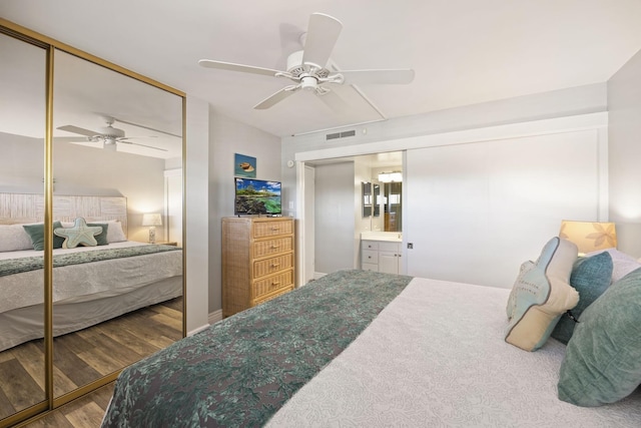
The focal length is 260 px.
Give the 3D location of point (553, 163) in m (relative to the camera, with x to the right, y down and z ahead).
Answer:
(2.24, -0.48, 2.53)

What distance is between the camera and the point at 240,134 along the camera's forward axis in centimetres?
350

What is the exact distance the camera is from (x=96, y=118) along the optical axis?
1981mm

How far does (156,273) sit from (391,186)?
157 inches

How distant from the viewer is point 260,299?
10.3 ft

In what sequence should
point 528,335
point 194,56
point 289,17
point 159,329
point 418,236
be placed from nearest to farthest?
1. point 528,335
2. point 289,17
3. point 194,56
4. point 159,329
5. point 418,236

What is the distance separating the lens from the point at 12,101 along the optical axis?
1.63 m

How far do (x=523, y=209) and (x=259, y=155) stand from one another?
10.6 feet

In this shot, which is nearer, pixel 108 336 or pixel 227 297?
pixel 108 336

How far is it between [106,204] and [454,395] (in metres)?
2.50

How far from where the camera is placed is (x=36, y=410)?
66.6 inches

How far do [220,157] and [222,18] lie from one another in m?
1.81

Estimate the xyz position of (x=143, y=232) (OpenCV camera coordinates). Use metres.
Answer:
(-1.54, 0.16, 2.29)

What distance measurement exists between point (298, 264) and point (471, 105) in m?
2.99

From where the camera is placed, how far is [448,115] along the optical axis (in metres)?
3.00

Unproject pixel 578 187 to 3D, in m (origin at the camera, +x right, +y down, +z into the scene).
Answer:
(2.40, -0.24, 2.45)

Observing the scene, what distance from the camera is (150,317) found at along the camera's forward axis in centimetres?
236

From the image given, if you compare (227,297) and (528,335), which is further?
(227,297)

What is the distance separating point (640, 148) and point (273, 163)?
3.75 m

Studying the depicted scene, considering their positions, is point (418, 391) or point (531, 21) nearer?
point (418, 391)

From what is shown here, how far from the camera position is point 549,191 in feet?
8.36

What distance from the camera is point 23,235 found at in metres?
1.68

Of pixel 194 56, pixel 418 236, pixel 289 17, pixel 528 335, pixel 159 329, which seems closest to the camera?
pixel 528 335
